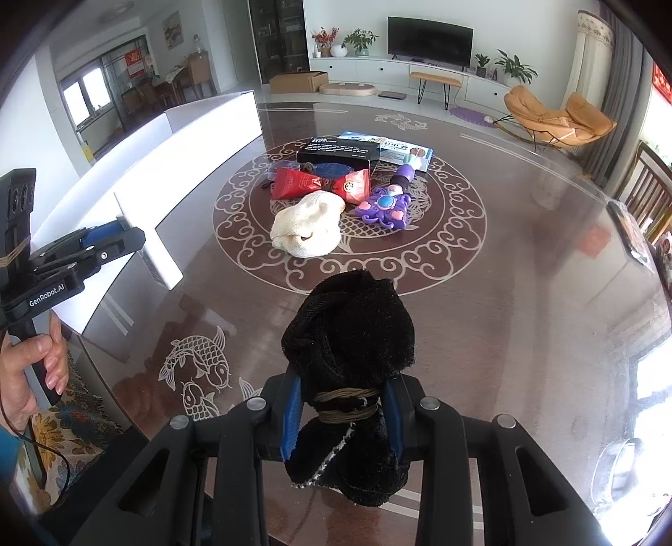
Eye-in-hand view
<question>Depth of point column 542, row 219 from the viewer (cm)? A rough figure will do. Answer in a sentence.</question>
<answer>Point column 542, row 219 appears at a camera distance of 28 cm.</answer>
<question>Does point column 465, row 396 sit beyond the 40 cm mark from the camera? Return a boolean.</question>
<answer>false</answer>
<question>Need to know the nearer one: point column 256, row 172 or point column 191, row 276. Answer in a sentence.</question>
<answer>In the comparison between point column 256, row 172 and point column 191, row 276, the closer to the camera is point column 191, row 276.</answer>
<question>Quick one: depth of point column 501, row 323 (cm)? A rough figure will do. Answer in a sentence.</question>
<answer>The camera sees point column 501, row 323 at a depth of 20 cm.</answer>
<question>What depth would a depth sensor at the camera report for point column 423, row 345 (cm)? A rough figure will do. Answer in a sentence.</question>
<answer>The depth of point column 423, row 345 is 20 cm.</answer>
